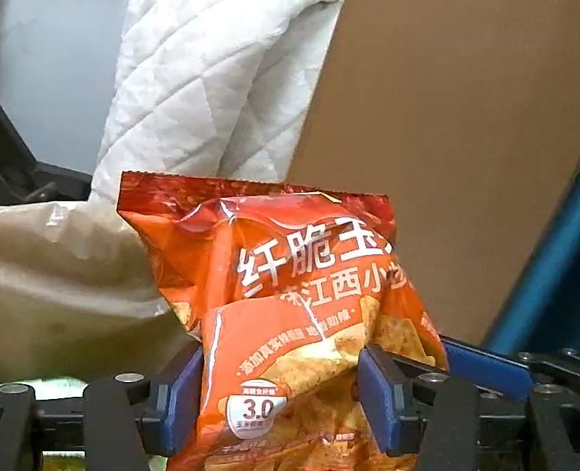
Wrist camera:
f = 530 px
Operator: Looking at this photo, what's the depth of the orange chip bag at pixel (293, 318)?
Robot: ~15 centimetres
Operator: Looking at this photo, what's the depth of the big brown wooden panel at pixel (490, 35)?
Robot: ~48 centimetres
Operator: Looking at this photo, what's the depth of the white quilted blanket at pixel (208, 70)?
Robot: ~64 centimetres
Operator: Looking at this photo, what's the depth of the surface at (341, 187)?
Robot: ~57 centimetres
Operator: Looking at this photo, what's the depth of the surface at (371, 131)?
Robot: ~54 centimetres
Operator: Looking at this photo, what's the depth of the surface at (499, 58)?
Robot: ~49 centimetres
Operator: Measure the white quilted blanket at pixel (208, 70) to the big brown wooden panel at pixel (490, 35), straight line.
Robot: ~35 centimetres
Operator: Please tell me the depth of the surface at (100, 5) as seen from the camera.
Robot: ~106 centimetres
